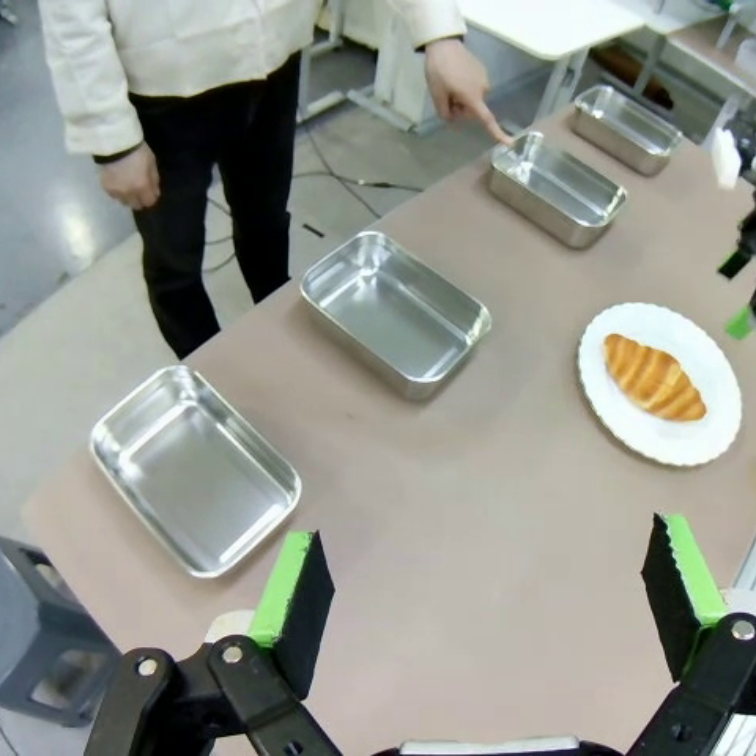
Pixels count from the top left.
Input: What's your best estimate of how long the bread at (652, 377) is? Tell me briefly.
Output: Looks like 0.143 meters.
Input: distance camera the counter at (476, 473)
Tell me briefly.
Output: Around 0.563 meters.
